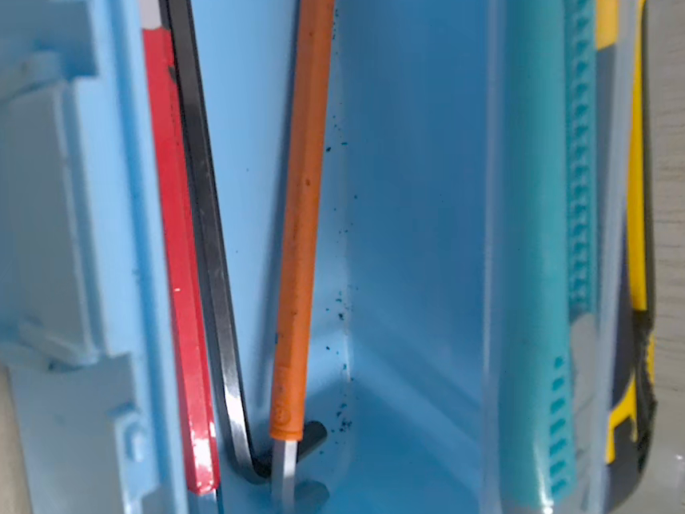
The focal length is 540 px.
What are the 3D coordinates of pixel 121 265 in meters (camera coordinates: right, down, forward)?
(-0.030, 0.001, 0.068)

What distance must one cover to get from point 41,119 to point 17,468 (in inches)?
3.86

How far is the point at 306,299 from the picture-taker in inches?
6.97

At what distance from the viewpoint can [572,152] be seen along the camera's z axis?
0.131 metres

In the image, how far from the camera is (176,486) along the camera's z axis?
73mm

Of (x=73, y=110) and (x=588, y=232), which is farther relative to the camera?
(x=588, y=232)

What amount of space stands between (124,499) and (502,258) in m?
0.089

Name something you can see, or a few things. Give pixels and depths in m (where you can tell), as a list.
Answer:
- light blue box (408, 113)
- clear tray (499, 287)
- teal utility knife (545, 239): 0.125 m
- yellow utility knife (631, 113)

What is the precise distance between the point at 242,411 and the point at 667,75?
19.96 inches

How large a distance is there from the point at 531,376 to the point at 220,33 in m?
0.113

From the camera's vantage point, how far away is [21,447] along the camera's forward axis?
0.391 ft

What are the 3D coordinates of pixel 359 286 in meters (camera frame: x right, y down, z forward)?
(0.004, 0.010, 0.204)

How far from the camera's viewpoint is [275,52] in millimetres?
172

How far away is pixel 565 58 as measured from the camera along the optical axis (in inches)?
4.99

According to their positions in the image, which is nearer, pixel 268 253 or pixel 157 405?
pixel 157 405

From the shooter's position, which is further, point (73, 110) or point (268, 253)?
point (268, 253)

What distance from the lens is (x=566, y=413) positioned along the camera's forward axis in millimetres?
136

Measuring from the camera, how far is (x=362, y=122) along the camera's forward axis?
0.194 meters
